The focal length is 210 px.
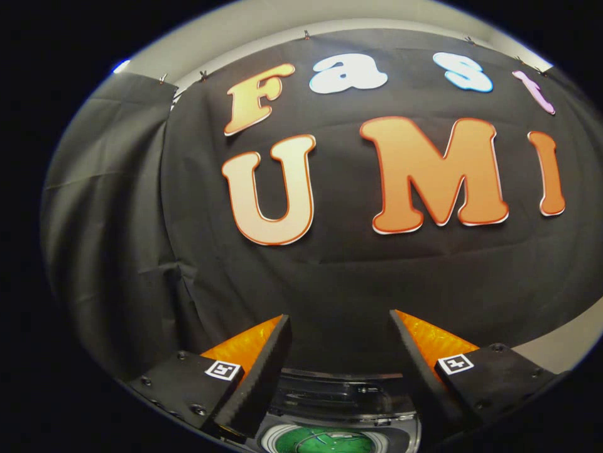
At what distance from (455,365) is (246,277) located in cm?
66.8

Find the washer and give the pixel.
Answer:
(338, 402)

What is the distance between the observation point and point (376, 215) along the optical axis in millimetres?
489

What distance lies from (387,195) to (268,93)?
0.622 metres

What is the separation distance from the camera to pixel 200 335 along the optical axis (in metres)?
0.629

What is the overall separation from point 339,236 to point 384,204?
15.2 centimetres

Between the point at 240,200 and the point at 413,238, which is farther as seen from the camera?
the point at 240,200

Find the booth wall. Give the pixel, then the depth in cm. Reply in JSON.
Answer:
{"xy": [338, 270], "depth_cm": 53.6}

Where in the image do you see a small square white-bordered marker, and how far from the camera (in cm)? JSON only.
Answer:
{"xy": [223, 370], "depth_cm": 6.8}

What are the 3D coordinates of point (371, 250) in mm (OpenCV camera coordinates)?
(177, 71, 500)

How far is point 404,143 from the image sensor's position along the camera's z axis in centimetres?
44.6

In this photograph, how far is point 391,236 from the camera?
0.479 m

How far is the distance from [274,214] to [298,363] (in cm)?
62.6

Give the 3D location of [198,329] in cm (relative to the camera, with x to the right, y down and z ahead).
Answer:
(-42.1, 43.8, 63.3)

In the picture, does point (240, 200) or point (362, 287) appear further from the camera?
point (240, 200)

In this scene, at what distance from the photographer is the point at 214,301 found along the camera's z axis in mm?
682

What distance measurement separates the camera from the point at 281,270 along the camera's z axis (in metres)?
0.602

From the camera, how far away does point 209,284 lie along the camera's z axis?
682mm

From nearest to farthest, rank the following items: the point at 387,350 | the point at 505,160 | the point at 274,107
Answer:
1. the point at 505,160
2. the point at 387,350
3. the point at 274,107

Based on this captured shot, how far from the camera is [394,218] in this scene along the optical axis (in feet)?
1.547
